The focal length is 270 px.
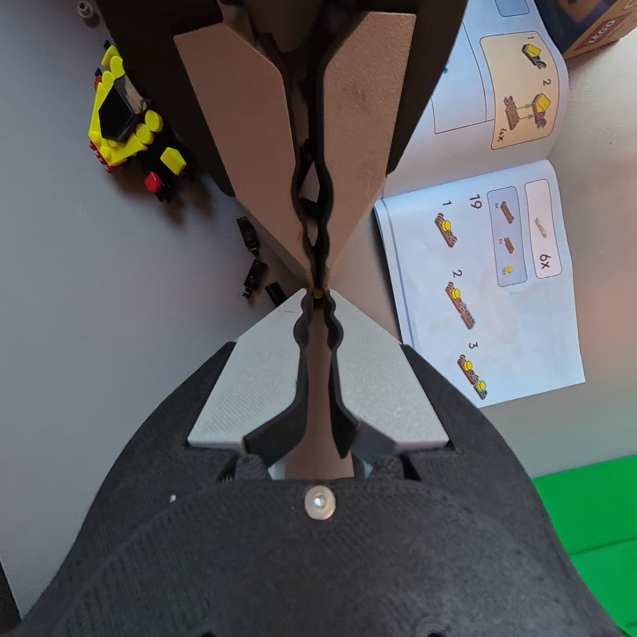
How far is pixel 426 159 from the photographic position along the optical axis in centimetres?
14.2

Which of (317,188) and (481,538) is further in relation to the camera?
(317,188)

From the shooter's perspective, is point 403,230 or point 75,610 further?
point 403,230

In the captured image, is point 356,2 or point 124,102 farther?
point 124,102

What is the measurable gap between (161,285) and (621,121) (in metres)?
0.281

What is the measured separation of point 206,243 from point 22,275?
0.104 meters

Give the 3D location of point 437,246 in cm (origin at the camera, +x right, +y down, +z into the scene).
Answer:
(6.8, -4.1, 15.2)

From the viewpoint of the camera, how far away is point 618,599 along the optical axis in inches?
3.78

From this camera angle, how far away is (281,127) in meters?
0.082

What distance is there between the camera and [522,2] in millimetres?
138

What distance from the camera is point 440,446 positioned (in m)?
0.064

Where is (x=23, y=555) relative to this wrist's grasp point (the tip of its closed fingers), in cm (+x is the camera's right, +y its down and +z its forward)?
(-17.7, 15.6, 0.7)

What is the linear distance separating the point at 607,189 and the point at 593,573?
19.3cm

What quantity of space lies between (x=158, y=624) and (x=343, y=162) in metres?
0.115

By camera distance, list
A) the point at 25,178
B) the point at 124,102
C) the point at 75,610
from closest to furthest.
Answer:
the point at 75,610, the point at 124,102, the point at 25,178

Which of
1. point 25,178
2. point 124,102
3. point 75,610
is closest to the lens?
point 75,610

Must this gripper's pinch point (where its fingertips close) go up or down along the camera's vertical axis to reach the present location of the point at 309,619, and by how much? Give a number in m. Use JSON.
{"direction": "down", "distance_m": 0.056}

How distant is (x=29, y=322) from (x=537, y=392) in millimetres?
302

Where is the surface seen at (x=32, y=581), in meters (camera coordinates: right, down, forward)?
(-0.173, 0.159, 0.161)

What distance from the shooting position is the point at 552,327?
0.159 m

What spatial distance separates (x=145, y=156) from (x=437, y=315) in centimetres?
18.0

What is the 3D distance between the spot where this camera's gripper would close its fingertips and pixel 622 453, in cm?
21.5

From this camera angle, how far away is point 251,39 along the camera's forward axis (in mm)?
70

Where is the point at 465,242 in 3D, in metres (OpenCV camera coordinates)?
(0.084, -0.043, 0.153)

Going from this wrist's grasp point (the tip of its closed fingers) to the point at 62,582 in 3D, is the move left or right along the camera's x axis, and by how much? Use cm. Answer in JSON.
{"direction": "left", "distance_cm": 4.1}

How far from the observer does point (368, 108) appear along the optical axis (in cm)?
8.2

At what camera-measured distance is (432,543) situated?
0.045m
